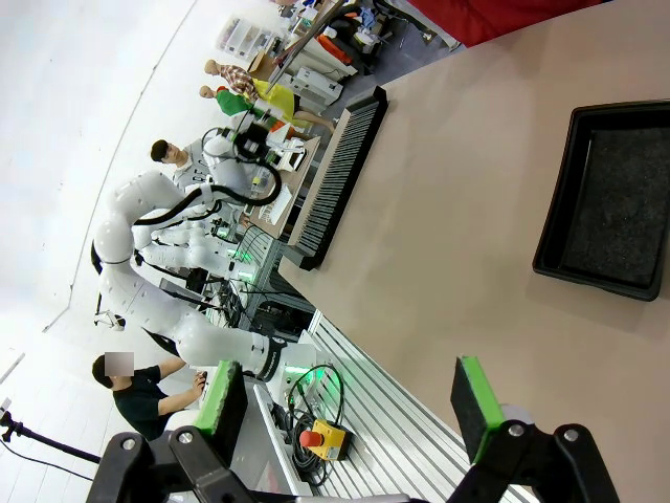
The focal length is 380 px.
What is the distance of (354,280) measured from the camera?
709 mm

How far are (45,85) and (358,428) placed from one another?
5.647 metres

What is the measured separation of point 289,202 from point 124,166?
369.7cm

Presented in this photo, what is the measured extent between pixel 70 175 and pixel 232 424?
18.002 ft

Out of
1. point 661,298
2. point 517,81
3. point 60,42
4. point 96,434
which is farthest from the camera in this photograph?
point 60,42

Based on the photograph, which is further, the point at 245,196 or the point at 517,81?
the point at 245,196

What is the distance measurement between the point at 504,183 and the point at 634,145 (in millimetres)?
186

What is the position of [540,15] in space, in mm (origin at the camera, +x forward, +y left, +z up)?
(468, -341, 408)

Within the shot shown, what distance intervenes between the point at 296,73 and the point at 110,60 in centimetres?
258.8

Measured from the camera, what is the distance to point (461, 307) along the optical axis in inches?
17.33

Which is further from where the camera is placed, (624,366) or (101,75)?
(101,75)

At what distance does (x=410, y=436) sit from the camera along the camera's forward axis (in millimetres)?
631

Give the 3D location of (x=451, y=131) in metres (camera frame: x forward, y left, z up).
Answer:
(0.583, -0.191, 0.213)

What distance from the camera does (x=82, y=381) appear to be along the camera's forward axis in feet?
10.755

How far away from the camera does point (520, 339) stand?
1.133ft

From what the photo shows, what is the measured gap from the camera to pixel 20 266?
4.068m

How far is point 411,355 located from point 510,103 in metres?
0.384

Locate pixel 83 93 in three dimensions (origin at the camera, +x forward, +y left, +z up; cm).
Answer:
(388.5, 339.6, 221.8)

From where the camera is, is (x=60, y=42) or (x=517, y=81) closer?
(x=517, y=81)

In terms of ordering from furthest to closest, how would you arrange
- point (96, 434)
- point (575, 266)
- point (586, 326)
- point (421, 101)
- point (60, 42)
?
point (60, 42), point (96, 434), point (421, 101), point (575, 266), point (586, 326)

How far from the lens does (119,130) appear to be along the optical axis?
13.892ft

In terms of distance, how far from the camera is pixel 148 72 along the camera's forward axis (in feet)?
13.599

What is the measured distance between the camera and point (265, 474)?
3.140 feet
